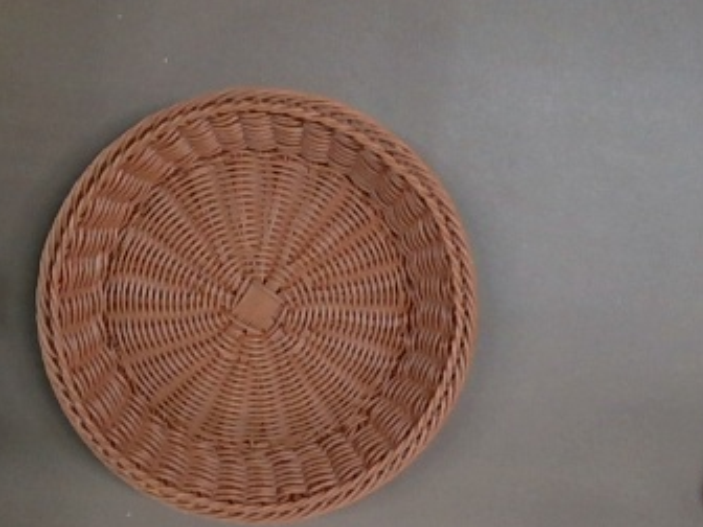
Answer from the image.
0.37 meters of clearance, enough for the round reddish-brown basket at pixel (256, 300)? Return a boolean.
true

